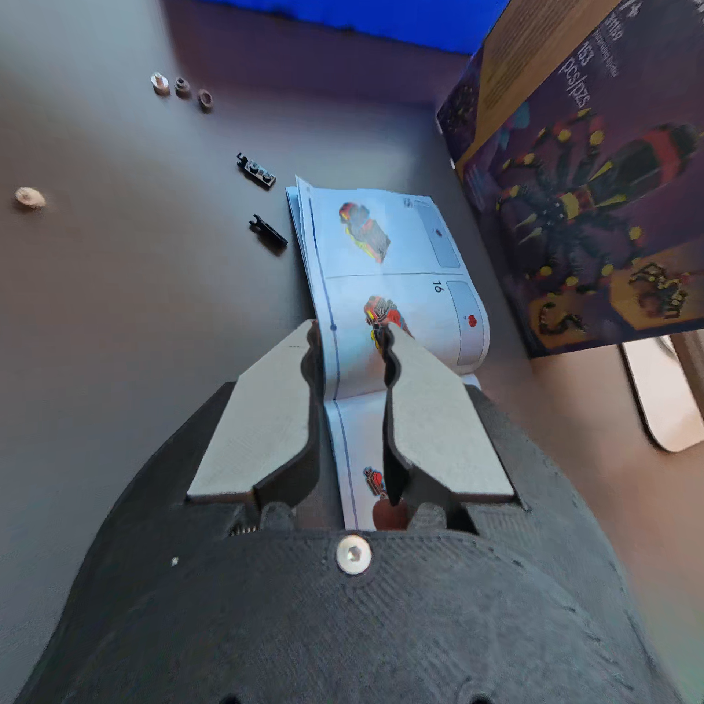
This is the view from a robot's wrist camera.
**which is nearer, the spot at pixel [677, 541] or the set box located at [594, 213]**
The set box located at [594, 213].

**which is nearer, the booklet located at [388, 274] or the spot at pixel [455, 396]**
The spot at pixel [455, 396].

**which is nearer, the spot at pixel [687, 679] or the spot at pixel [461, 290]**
The spot at pixel [461, 290].

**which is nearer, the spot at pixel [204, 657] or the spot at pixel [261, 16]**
The spot at pixel [204, 657].

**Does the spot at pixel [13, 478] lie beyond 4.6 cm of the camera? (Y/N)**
Y.

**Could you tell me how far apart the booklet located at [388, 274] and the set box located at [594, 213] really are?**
11.0 cm.

